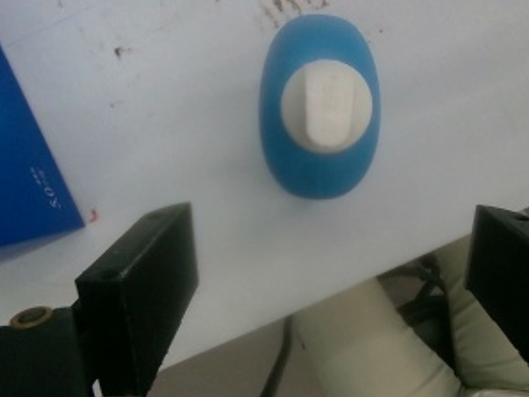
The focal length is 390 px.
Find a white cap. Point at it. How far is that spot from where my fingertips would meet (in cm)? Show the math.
Where the fingertips would meet: at (327, 239), depth ≈ 11.4 cm
White cap: at (326, 100), depth ≈ 12.9 cm
Forward = object depth - fingertip depth = 12.9 - 11.4 = 1.5 cm
Right of the fingertips ≈ 0.1 cm
Down from the fingertips ≈ -4.5 cm
Distance = √(forward² + right² + down²) = √(1.5² + 0.1² + (-4.5)²) = 4.7 cm
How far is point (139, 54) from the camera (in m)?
0.312
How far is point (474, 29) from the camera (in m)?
0.319
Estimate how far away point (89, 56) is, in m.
0.311
